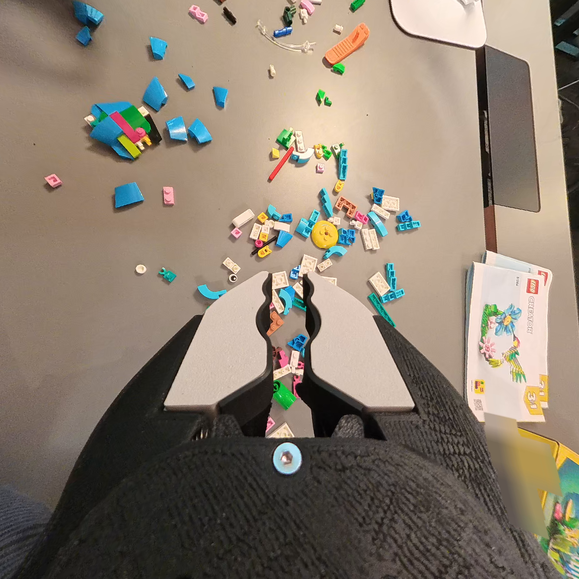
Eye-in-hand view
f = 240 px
which one is more distant the point at (533, 131) or the point at (234, 301)
Answer:
the point at (533, 131)
From where the camera sits, does the point at (259, 342) lie nearer than the point at (238, 272)? True or false?
Answer:
true
What is the distance between the camera and the point at (112, 295), in mm?
Answer:
213 millimetres
